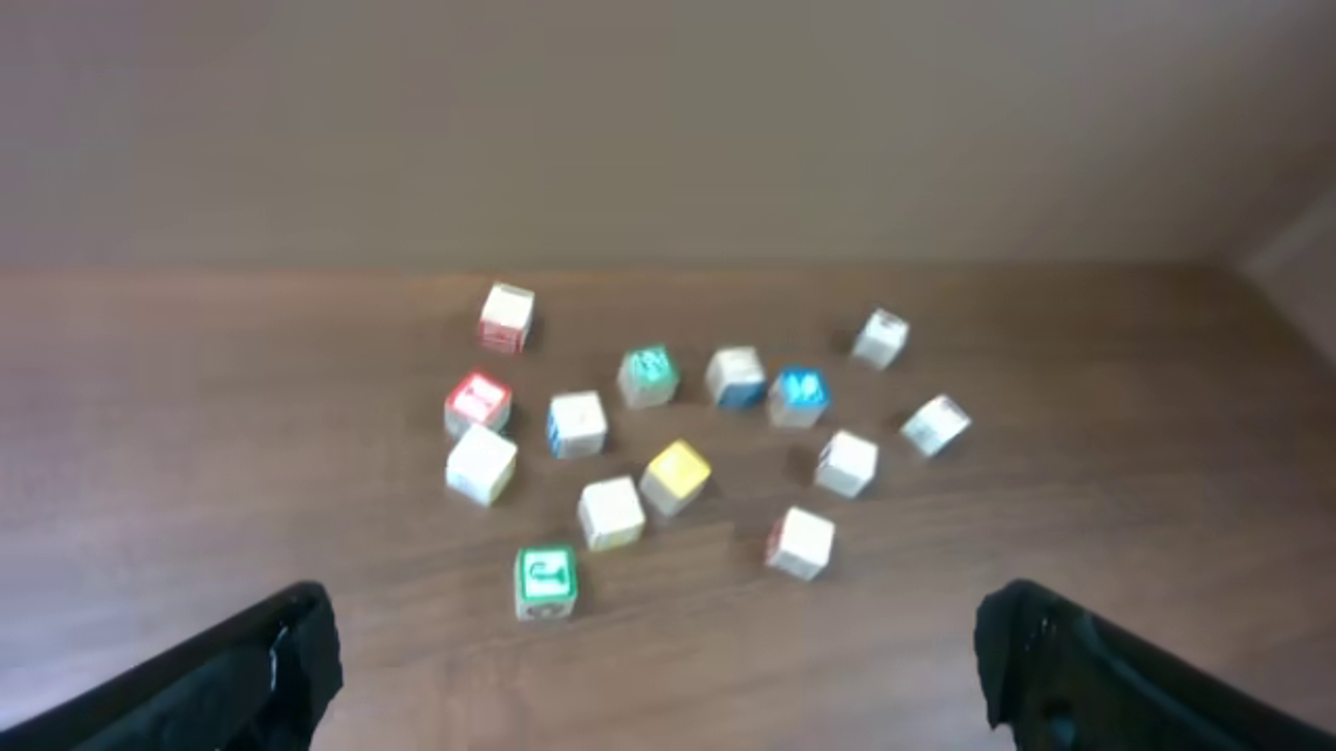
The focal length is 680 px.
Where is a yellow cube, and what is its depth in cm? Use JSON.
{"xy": [675, 478], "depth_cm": 41.9}
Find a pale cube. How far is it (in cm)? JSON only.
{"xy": [610, 499], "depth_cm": 40.1}
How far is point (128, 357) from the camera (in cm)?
41.2
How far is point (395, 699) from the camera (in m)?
0.34
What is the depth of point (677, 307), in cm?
55.0
